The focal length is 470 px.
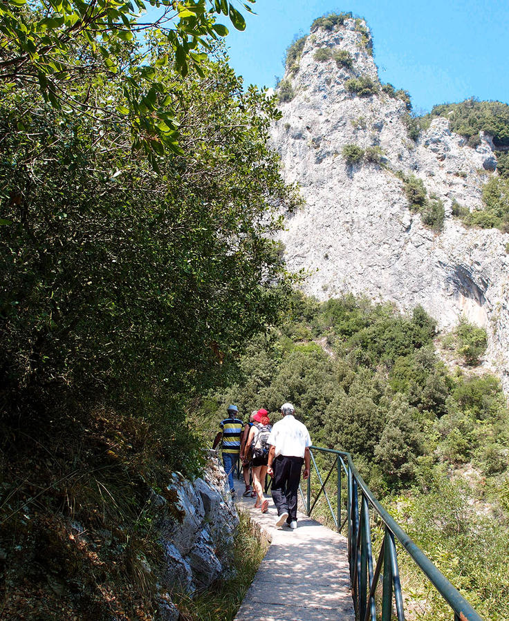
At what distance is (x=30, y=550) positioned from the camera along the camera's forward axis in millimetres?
2588

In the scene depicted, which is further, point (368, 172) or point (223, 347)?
point (368, 172)

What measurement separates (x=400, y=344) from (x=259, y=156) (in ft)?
89.5

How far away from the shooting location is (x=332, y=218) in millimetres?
44094

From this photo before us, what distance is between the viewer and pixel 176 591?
351 cm

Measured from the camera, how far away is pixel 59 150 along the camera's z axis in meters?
2.99

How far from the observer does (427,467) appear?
18.0 metres

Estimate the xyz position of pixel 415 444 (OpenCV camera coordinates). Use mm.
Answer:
(6938, 5764, 20047)

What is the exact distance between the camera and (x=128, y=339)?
396 cm

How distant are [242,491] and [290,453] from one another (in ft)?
13.9

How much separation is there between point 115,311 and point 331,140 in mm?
47060

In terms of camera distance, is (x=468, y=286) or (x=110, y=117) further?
(x=468, y=286)

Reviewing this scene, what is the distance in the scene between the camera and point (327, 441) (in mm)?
21531

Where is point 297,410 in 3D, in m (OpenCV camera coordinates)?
(2.19, 5.17, 24.05)

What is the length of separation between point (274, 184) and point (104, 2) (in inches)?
186

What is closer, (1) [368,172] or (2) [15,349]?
(2) [15,349]

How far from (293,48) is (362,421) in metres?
50.4

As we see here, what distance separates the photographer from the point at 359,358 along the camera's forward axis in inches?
1232

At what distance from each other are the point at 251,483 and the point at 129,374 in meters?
5.65

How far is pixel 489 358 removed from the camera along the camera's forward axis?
2867cm

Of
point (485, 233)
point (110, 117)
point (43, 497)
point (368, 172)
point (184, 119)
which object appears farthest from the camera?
point (368, 172)

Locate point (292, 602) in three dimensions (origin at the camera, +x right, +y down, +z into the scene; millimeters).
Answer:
(308, 2346, 3750)

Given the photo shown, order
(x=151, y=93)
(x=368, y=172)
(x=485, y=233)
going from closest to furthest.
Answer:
(x=151, y=93)
(x=485, y=233)
(x=368, y=172)
